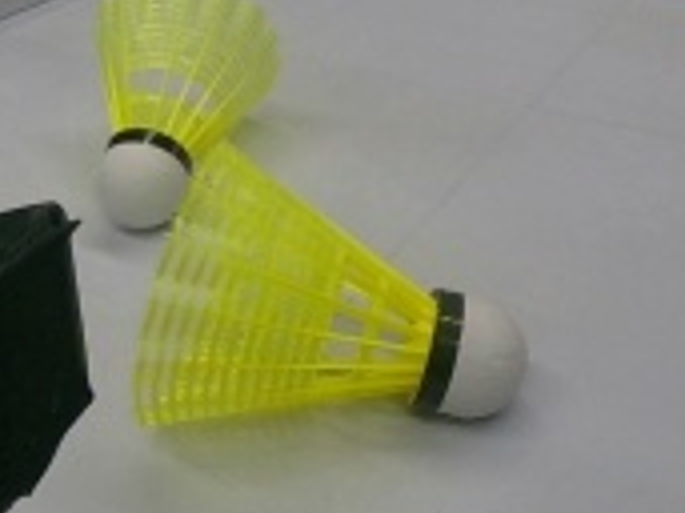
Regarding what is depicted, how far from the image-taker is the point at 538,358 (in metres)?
0.21

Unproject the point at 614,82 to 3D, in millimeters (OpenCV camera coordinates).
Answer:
(108, -69, 336)

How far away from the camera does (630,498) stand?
7.11 inches

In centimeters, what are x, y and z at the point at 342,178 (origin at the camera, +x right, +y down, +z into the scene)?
(0.1, -2.6, 29.0)

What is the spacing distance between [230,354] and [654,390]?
10.0 cm

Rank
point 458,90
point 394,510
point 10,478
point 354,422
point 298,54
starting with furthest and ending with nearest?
point 298,54 > point 458,90 > point 354,422 > point 394,510 > point 10,478

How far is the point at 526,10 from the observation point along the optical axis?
40.2 cm

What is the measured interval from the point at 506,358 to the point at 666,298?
0.07 meters

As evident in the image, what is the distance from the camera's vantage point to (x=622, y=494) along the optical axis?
18.2 centimetres

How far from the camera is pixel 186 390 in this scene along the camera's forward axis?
0.18 metres

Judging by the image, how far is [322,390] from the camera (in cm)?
18.9

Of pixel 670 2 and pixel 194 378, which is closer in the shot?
pixel 194 378

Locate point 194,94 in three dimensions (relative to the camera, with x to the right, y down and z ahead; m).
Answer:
(-0.046, -0.051, 0.277)

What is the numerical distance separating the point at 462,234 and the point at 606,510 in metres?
0.10

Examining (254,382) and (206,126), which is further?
(206,126)

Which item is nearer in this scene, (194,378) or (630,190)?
(194,378)

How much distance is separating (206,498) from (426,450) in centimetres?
4.8

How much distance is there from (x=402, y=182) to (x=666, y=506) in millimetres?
139

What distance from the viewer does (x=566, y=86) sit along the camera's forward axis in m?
0.34

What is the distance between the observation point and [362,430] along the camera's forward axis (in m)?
0.20

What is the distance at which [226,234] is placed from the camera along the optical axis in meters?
0.18

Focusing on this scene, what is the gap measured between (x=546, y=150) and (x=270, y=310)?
5.89 inches

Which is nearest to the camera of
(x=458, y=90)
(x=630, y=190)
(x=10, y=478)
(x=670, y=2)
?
(x=10, y=478)
